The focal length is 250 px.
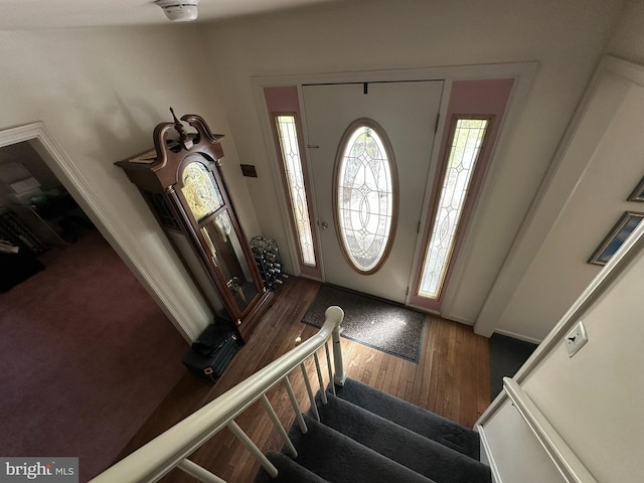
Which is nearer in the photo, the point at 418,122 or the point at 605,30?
the point at 605,30

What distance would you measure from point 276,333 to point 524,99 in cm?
245

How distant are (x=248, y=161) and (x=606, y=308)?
233 centimetres

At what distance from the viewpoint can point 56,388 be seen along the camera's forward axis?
7.04 ft

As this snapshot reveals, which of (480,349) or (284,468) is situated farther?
(480,349)

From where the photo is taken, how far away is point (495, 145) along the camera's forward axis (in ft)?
4.69

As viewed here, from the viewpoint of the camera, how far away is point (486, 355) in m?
2.09

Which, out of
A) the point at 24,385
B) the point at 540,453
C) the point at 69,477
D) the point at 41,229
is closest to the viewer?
the point at 540,453

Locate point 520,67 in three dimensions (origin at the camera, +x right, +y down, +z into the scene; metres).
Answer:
(0.96, -0.84, 1.21)

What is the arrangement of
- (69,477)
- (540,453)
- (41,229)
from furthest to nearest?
(41,229)
(69,477)
(540,453)

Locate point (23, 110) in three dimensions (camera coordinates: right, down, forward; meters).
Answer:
(-1.32, -0.58, 1.11)

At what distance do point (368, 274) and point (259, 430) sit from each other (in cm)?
151

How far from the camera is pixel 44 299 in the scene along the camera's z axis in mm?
3014

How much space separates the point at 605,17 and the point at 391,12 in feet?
2.91

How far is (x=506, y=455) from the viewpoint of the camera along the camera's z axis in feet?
3.81

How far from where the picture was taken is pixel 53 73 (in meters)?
1.17

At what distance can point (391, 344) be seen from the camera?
7.27ft

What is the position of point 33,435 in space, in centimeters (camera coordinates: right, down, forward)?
(-217, 146, 189)

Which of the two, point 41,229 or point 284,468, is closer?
point 284,468

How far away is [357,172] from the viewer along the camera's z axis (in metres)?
1.92

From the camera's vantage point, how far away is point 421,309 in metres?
2.43

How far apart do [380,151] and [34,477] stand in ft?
10.1

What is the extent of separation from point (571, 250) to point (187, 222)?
2490mm
